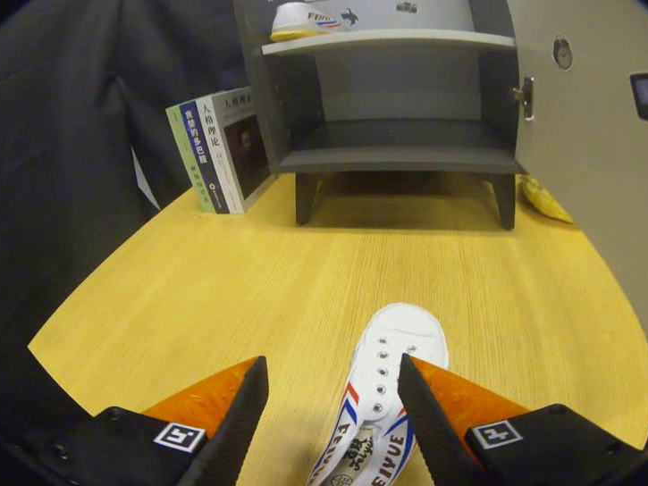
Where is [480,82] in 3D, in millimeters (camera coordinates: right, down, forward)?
(304, -368, 436)

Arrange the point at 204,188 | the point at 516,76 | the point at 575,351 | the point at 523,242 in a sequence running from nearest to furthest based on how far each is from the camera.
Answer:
the point at 575,351 < the point at 516,76 < the point at 523,242 < the point at 204,188

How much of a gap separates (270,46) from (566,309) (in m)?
0.497

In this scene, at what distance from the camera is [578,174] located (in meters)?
0.166

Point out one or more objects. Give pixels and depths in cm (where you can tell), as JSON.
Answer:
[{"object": "cabinet", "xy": [383, 155], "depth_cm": 36.3}, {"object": "table", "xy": [223, 280], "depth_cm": 37.3}, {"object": "shoe", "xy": [379, 397]}]

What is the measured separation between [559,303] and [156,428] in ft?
1.174

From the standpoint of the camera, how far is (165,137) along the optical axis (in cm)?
72.8

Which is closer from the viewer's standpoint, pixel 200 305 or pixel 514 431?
pixel 514 431

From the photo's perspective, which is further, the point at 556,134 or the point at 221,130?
the point at 221,130

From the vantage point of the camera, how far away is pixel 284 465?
6.69 inches

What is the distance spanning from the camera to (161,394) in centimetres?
23.0

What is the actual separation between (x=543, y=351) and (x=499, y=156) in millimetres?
277

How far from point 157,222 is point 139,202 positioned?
338mm

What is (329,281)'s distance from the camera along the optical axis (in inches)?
13.47

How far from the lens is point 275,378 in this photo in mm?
246

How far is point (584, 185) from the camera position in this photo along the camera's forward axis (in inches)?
6.34

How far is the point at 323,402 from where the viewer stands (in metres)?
0.219

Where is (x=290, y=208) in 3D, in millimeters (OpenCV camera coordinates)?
(-59, -68, 498)
